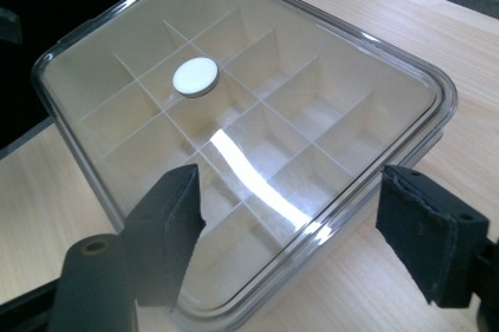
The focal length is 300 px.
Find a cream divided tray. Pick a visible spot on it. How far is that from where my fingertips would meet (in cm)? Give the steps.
Where the fingertips would meet: pixel (286, 187), depth ≈ 11.2 cm
Cream divided tray: pixel (325, 107), depth ≈ 27.7 cm
Ahead = object depth - fingertip depth = 27.7 - 11.2 = 16.5 cm
Right of the fingertips ≈ 4.9 cm
Down from the fingertips ≈ -6.2 cm
Straight-line distance = √(ahead² + right² + down²) = √(16.5² + 4.9² + (-6.2)²) = 18.3 cm
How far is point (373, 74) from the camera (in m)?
0.212
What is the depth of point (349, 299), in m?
0.204
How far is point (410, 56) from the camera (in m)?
0.187
